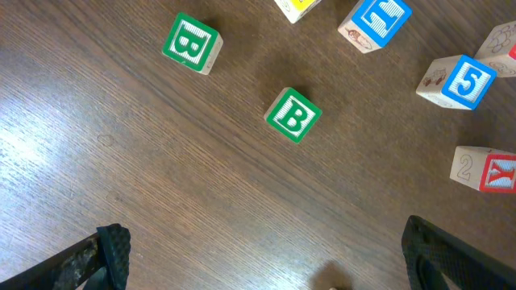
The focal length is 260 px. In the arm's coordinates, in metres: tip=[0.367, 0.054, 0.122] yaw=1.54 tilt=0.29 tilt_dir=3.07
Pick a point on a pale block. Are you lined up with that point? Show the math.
Pale block: at (484, 165)
Going straight down, the gripper lands at: (255, 158)
Offset right in the picture ≈ 0.174 m
Offset up in the picture ≈ 0.003 m
Picture right, in the arm's axes = (cos(yaw), sin(yaw)) = (cos(1.54), sin(1.54)) = (0.031, 1.000)
Picture up, in the arm's axes = (-sin(yaw), cos(yaw)) = (-1.000, 0.031)
Move = offset right × picture right + offset up × picture up = 0.174 × (0.031, 1.000) + 0.003 × (-1.000, 0.031) = (0.002, 0.174) m
Goal = tip + move = (0.367, 0.054) + (0.002, 0.174) = (0.369, 0.228) m
Distance to move = √(0.002² + 0.174²) = 0.174 m
Lined up (within 0.02 m)? 0.174 ≥ 0.02, so no
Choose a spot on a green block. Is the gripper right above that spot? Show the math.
Green block: at (293, 113)
Going straight down, the gripper lands at: (255, 158)
Offset right in the picture ≈ 0.026 m
Offset up in the picture ≈ 0.040 m
Picture right, in the arm's axes = (cos(yaw), sin(yaw)) = (cos(1.54), sin(1.54)) = (0.031, 1.000)
Picture up, in the arm's axes = (-sin(yaw), cos(yaw)) = (-1.000, 0.031)
Move = offset right × picture right + offset up × picture up = 0.026 × (0.031, 1.000) + 0.040 × (-1.000, 0.031) = (-0.039, 0.027) m
Goal = tip + move = (0.367, 0.054) + (-0.039, 0.027) = (0.328, 0.081) m
Distance to move = √((-0.039)² + 0.027²) = 0.047 m
Lined up (within 0.02 m)? 0.047 ≥ 0.02, so no
